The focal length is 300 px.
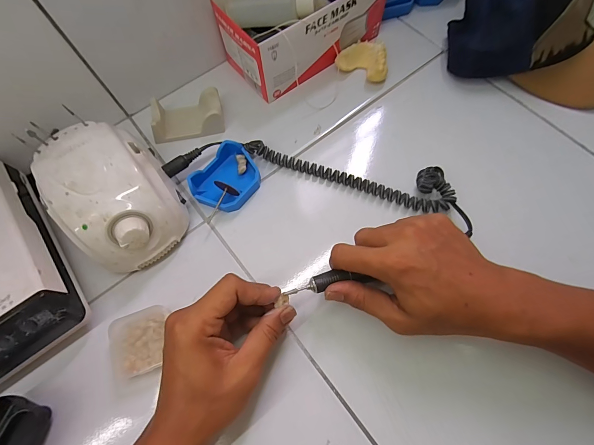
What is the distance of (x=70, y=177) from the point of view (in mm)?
280

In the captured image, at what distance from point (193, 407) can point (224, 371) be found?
0.03 m

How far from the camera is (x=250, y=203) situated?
1.174 feet

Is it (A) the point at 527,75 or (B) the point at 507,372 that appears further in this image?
(A) the point at 527,75

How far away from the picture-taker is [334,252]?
267 mm

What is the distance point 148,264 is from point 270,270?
5.08 inches

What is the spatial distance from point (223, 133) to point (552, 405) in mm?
437

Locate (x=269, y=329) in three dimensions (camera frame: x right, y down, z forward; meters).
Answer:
(-0.023, 0.091, 0.257)

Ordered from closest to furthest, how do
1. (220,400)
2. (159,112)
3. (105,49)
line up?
(220,400)
(159,112)
(105,49)

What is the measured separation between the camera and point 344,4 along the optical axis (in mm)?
356

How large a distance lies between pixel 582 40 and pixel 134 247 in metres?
0.56

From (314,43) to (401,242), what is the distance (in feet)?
0.89

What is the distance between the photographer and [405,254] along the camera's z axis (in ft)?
0.78

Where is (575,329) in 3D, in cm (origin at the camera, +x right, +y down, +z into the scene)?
(20.0, 7.7, 21.7)

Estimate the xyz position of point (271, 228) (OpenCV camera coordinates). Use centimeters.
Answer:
(-3.0, 0.7, 34.8)

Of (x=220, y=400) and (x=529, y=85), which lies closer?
(x=220, y=400)

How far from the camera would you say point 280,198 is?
358 millimetres

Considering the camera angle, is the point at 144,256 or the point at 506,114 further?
the point at 506,114

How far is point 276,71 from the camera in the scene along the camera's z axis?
37.0 centimetres

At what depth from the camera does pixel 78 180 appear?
27.8 centimetres

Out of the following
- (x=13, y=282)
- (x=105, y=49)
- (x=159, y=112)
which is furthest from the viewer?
(x=105, y=49)

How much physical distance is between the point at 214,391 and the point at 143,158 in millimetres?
230

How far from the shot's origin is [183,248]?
33.7 cm
